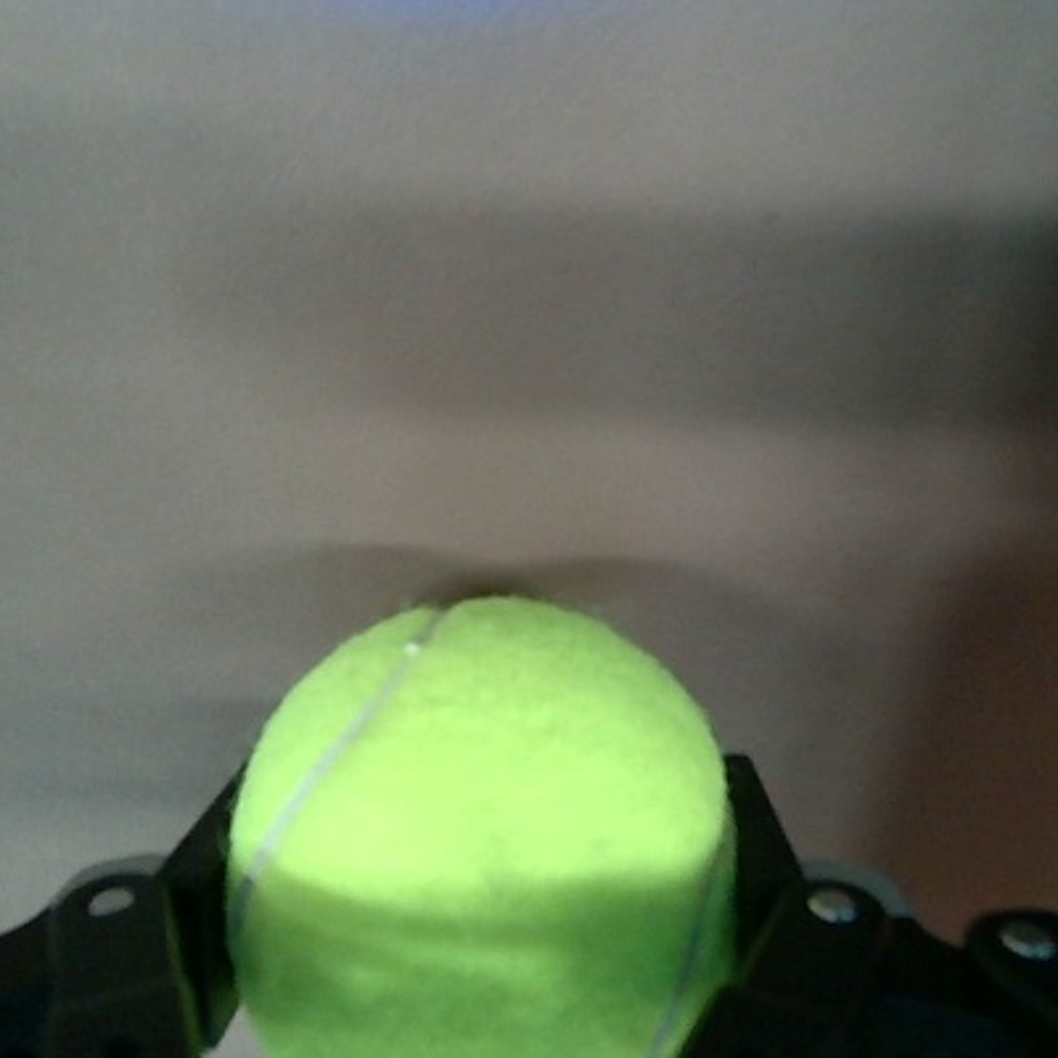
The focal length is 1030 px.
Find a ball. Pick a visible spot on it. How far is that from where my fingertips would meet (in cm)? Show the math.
Where the fingertips would meet: at (507, 800), depth ≈ 16.4 cm
Ball: at (488, 839), depth ≈ 10.8 cm
Forward = object depth - fingertip depth = 10.8 - 16.4 = -5.6 cm
Right of the fingertips ≈ 0.2 cm
Down from the fingertips ≈ -1.6 cm
Distance = √(forward² + right² + down²) = √((-5.6)² + 0.2² + (-1.6)²) = 5.8 cm
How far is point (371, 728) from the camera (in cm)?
11.6
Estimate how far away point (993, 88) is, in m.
0.13
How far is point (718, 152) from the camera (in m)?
0.13
